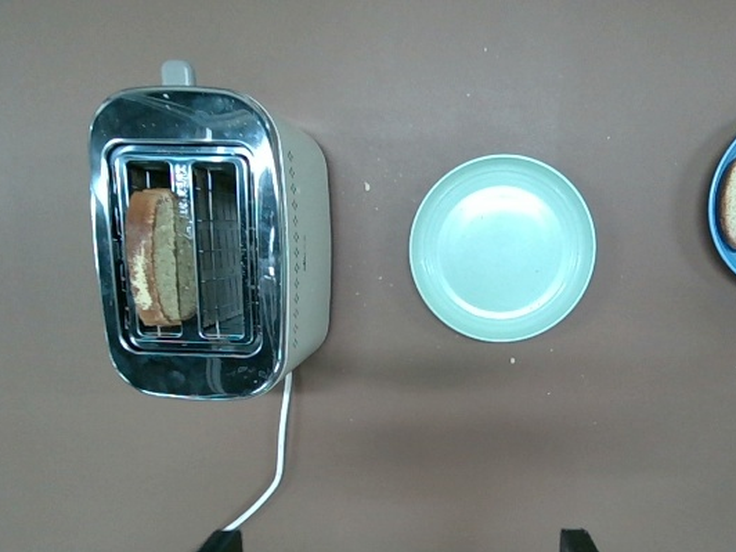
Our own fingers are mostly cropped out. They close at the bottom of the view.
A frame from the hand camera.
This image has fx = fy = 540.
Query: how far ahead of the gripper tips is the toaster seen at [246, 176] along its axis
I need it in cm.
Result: The toaster seen at [246, 176] is 26.0 cm ahead.
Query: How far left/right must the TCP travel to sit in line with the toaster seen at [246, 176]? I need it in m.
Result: Probably 0.136 m left.
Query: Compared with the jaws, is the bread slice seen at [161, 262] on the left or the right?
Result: Looks like left.
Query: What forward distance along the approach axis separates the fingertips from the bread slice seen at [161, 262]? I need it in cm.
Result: Close to 23.7 cm.
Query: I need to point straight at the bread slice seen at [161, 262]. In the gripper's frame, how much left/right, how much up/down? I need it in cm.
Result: Move the gripper 19.3 cm left and 9.8 cm up.
